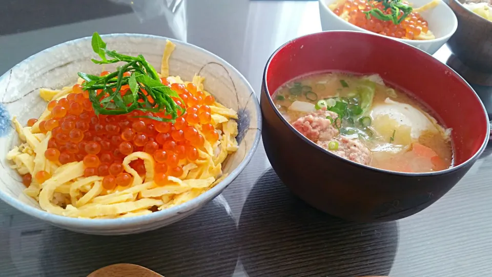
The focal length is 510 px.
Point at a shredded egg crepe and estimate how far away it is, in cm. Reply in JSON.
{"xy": [140, 186], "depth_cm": 25.1}
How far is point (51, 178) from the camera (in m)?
0.249
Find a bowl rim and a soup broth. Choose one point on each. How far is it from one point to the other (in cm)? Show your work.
Bowl rim: at (358, 164), depth ≈ 22.7 cm
Soup broth: at (365, 122), depth ≈ 30.8 cm
Difference in the image plane ≈ 3.1 cm
Depth difference = 30.8 - 22.7 = 8.1 cm
Distance = √(difference in the image plane² + depth difference²) = √(3.1² + 8.1²) = 8.7 cm
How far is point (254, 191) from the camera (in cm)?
30.2
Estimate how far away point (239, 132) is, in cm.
28.8
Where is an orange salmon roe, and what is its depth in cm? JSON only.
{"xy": [125, 136], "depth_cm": 25.3}
